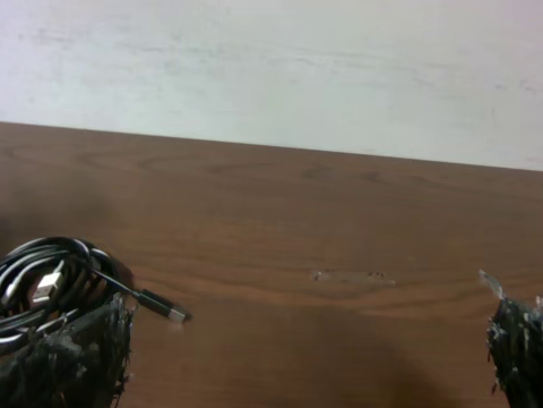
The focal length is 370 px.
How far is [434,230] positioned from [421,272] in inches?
3.45

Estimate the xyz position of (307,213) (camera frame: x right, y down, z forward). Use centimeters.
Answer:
(4.5, 1.2, 45.2)

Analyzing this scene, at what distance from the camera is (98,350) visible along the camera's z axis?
0.291 feet

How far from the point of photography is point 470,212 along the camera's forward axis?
0.468 meters

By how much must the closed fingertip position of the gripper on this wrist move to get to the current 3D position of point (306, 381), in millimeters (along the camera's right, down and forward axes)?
(18, 93, 168)

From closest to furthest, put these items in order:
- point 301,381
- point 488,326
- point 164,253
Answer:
point 301,381 < point 488,326 < point 164,253

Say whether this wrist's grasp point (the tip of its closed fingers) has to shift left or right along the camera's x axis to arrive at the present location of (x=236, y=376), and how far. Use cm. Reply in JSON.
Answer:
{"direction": "left", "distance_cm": 3.1}

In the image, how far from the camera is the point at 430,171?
56.8 cm

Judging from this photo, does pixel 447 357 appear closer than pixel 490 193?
Yes

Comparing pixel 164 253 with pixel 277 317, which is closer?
pixel 277 317

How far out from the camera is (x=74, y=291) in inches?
12.19

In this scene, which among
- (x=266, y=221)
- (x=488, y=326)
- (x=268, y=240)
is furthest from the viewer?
(x=266, y=221)

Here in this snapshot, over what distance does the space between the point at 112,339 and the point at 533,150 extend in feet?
2.245

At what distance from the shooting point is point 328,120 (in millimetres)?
592

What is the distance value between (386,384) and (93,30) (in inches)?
23.93

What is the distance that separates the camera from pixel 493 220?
0.454m

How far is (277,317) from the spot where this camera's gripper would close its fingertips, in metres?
0.225

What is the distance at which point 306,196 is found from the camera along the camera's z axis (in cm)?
48.5

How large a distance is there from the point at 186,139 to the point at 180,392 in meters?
0.450

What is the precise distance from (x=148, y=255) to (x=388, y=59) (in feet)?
1.408

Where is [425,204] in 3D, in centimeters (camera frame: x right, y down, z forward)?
(20.9, 0.1, 48.1)

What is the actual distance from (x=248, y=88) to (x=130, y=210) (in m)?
0.268

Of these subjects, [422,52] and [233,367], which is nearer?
[233,367]

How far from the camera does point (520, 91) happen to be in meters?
0.530

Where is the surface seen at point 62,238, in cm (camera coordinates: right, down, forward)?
(-19.1, 3.2, 35.1)

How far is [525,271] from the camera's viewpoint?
0.371m

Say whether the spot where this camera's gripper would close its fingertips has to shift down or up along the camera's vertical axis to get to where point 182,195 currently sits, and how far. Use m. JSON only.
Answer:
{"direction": "up", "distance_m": 0.045}
